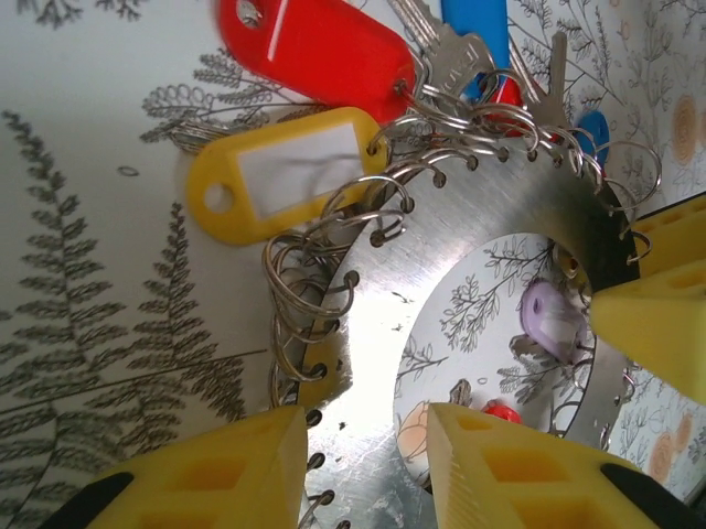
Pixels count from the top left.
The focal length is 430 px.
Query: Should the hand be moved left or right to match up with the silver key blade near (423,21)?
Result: Right.
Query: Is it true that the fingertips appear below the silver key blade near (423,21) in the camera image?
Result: Yes.
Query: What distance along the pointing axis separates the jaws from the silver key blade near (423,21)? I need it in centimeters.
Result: 6.5 cm.
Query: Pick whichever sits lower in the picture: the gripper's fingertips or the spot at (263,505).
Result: The spot at (263,505).
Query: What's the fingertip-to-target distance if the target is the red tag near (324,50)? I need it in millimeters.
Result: 82 mm.
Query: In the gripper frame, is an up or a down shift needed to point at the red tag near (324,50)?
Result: Up.
